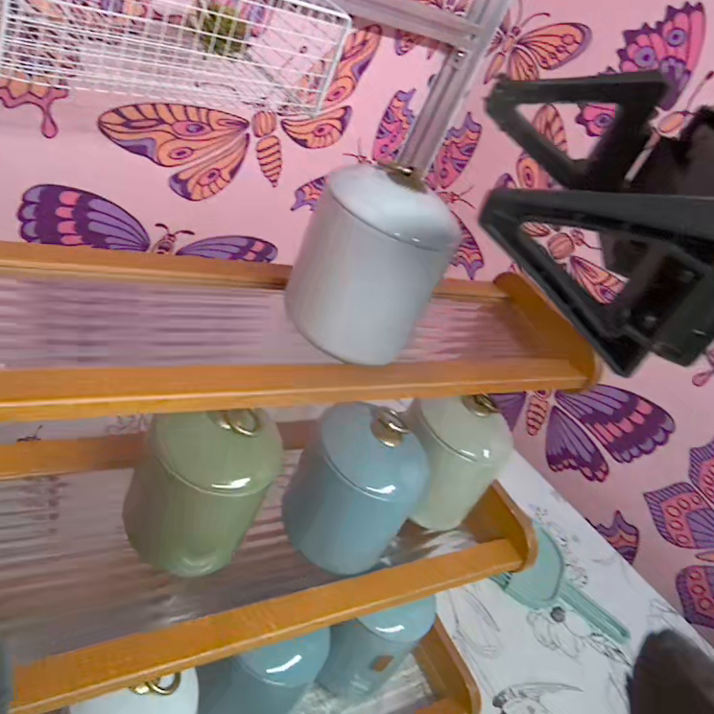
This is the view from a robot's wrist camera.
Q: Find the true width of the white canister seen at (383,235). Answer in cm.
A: around 6.9 centimeters
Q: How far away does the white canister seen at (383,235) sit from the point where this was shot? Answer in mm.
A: around 302 millimeters
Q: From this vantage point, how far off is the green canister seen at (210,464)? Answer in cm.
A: around 33.3 centimeters
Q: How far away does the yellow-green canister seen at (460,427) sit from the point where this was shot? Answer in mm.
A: around 442 millimeters
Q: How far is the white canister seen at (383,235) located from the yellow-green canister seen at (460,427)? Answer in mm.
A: around 190 millimeters
